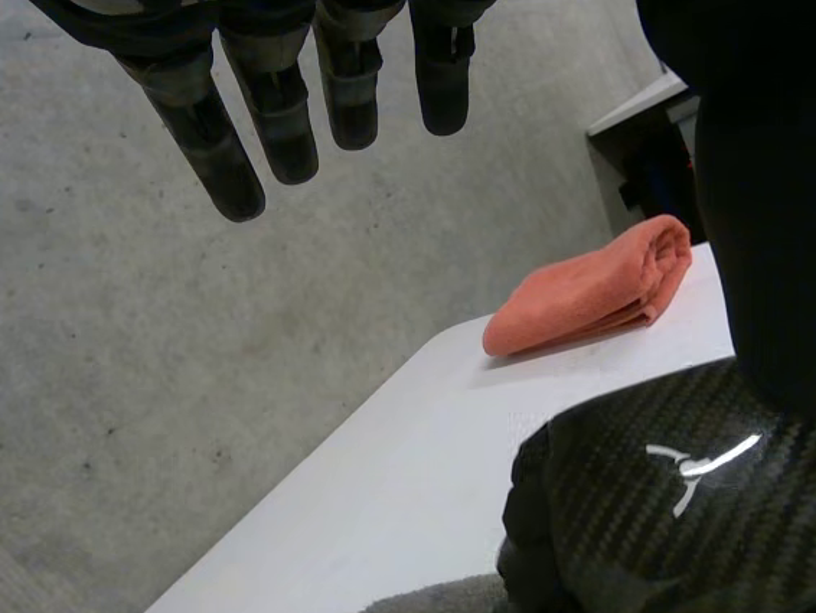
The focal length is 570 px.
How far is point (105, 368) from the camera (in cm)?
59.2
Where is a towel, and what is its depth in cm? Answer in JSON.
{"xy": [613, 289], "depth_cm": 55.6}
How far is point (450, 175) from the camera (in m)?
1.125
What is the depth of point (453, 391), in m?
0.677
